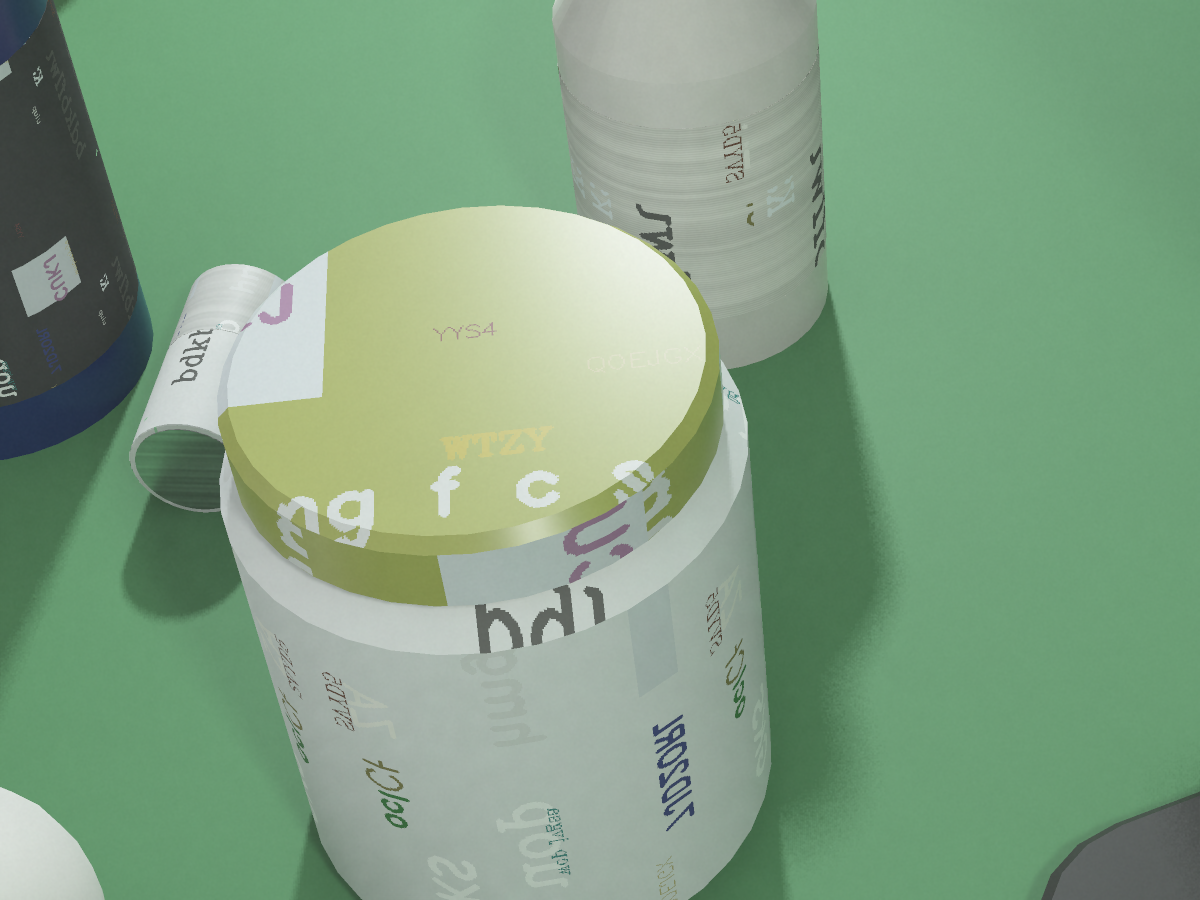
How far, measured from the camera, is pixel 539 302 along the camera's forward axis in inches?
14.77

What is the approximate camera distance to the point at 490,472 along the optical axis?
350 millimetres

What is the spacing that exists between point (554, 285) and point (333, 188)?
0.677 ft

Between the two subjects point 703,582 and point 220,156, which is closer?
point 703,582

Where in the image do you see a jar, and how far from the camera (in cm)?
[503,559], 34.3 cm

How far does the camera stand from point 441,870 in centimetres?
39.3

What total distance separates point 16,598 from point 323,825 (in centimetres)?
10.8

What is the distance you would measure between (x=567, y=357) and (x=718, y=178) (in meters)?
0.123

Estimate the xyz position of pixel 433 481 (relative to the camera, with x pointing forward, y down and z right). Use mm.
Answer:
(349, 5, -24)

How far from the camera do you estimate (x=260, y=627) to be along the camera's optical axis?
1.250 feet

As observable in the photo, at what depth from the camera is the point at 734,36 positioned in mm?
460

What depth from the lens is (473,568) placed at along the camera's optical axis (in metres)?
0.343

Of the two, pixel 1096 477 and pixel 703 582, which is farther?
pixel 1096 477

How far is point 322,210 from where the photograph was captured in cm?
56.7

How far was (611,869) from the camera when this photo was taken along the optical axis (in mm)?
395

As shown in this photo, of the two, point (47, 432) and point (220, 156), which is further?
point (220, 156)

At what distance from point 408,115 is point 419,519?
26.4 centimetres

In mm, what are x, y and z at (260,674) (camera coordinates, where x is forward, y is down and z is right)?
(466, 44, -66)
